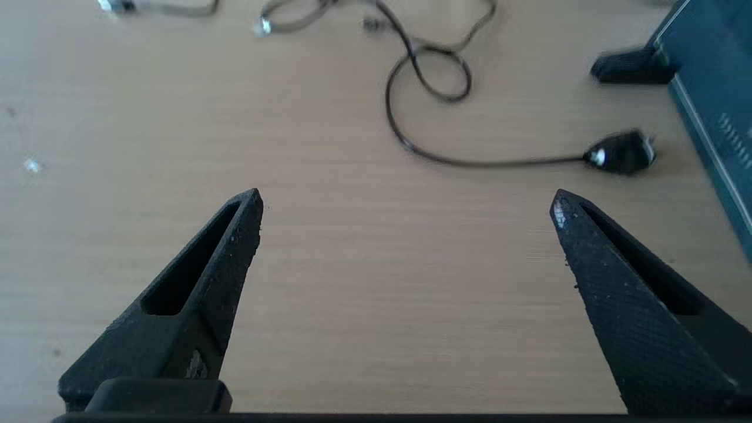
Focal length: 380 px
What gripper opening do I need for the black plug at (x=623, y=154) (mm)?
30 millimetres.
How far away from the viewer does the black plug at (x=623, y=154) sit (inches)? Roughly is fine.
10 inches.
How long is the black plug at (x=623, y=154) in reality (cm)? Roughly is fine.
4 centimetres.
